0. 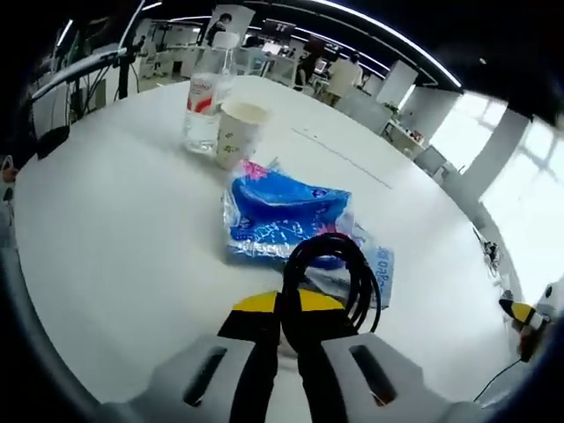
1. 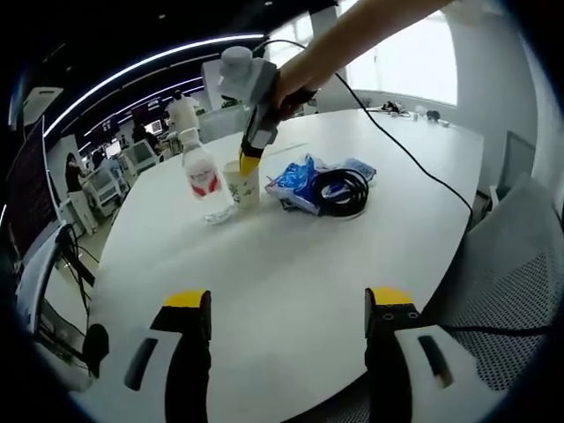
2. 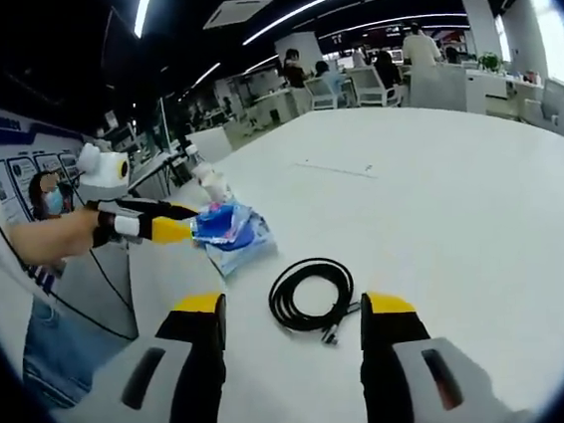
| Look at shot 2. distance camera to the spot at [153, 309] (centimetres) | 32.6 |
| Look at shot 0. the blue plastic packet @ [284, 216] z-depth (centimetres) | 18.5 |
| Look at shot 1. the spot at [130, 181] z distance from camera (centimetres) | 208.0 |
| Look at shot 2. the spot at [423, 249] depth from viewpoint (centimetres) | 24.3 |
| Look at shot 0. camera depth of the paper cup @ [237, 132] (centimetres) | 19.9 |
